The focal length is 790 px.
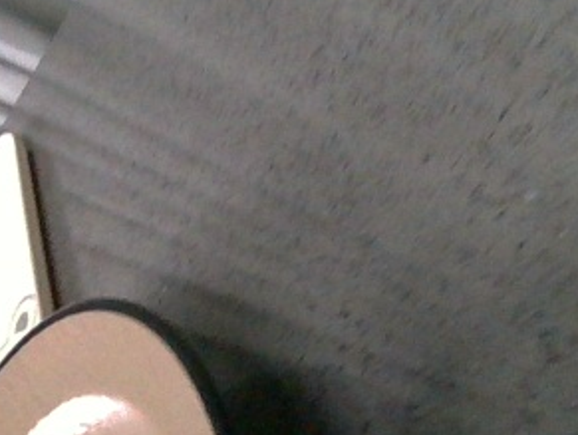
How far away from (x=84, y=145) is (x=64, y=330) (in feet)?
0.644

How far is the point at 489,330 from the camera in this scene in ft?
0.659

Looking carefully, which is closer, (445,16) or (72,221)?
(445,16)

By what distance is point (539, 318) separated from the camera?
0.192 metres

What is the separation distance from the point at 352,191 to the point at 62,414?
0.421 feet

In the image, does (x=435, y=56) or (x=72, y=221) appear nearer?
(x=435, y=56)

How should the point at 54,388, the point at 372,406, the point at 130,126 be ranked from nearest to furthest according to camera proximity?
the point at 372,406 → the point at 54,388 → the point at 130,126

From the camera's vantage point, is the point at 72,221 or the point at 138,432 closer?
the point at 138,432

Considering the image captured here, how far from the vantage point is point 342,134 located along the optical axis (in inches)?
10.58

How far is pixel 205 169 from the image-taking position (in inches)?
12.91

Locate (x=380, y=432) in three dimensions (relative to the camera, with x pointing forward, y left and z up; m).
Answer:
(0.214, -0.024, -0.058)

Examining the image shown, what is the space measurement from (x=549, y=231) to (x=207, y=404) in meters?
0.093

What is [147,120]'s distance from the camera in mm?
387

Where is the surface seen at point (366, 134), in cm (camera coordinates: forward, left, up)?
(26.0, -2.5, 2.7)

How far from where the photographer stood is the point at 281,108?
30.1 centimetres

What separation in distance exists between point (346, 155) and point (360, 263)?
0.040 m

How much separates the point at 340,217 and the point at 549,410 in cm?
9.5

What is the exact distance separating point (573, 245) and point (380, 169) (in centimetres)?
7.2

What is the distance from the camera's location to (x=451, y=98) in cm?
23.7

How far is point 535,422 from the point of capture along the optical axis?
183 millimetres

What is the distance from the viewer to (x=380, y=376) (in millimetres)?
221

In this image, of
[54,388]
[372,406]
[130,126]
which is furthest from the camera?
[130,126]

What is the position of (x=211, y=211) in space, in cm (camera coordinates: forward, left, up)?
(31.3, 3.1, 0.2)
